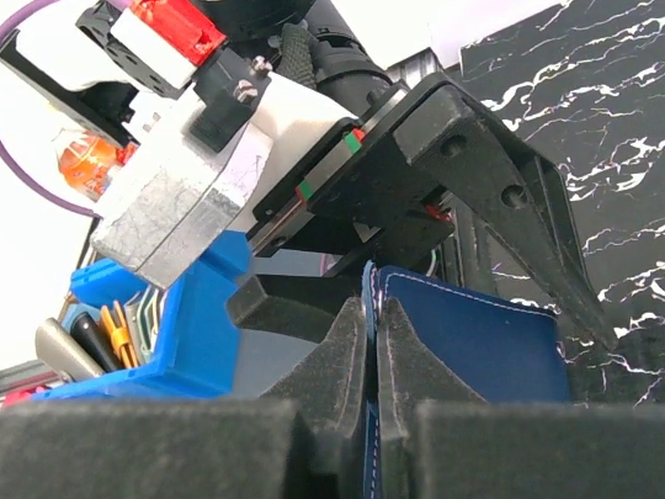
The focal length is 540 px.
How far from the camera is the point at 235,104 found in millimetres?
129

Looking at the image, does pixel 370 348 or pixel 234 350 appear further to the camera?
pixel 234 350

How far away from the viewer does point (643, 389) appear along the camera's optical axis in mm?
367

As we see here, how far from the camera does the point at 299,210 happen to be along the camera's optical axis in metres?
0.18

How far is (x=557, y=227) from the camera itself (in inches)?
8.19

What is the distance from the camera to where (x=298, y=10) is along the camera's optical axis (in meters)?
0.20

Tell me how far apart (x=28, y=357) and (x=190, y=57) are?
0.87 m

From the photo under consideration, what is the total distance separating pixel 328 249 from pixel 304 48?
8.0 cm

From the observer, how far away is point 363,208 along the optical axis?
19.1 cm

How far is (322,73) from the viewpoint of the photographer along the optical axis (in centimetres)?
20.8

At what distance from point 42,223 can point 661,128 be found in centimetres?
237.6

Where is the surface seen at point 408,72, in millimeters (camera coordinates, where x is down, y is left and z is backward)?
(-237, -102, -701)

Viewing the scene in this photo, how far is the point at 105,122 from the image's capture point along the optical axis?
0.47m

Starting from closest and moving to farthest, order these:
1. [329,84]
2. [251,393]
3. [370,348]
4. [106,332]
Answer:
[370,348] < [329,84] < [251,393] < [106,332]

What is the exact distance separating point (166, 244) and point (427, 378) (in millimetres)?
80

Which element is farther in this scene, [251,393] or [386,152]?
[251,393]

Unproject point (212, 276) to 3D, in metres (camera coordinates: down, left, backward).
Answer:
(0.030, 0.135, -0.624)

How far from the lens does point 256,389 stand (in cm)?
58.6

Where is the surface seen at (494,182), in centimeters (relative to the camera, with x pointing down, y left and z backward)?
(-2.1, -5.1, -16.5)

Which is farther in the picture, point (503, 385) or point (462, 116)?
point (503, 385)

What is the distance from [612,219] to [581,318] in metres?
0.30

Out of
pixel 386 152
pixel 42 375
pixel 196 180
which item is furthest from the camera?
pixel 42 375

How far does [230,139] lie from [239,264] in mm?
554
